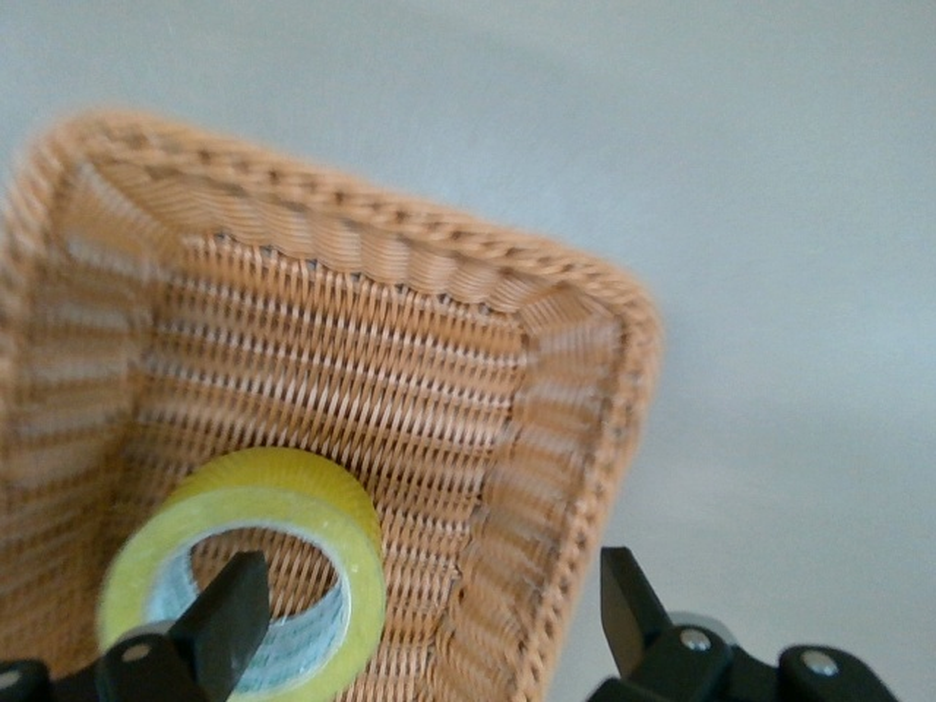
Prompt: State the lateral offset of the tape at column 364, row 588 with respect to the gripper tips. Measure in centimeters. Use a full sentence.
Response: The lateral move that lines the hand up with the tape at column 364, row 588 is 3.2 cm left.

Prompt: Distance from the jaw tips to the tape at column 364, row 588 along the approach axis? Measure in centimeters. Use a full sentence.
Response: Moving straight along its axis, the tool tip reaches the level of the tape at column 364, row 588 after 5.9 cm.

